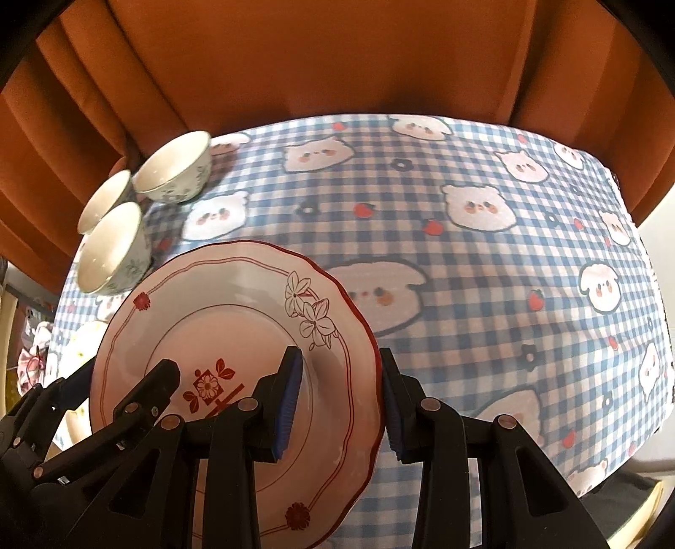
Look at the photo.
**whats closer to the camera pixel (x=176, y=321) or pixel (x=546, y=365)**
pixel (x=176, y=321)

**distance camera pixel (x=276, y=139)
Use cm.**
36.4 centimeters

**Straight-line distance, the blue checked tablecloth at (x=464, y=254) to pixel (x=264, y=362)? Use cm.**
22.3 centimeters

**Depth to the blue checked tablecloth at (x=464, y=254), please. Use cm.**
24.9 centimeters

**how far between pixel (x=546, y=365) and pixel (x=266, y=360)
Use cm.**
26.0 centimeters

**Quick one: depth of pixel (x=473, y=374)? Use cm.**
19.9 centimeters

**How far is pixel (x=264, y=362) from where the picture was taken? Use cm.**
13.4 centimeters

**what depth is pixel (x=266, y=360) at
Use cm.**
13.4 centimeters

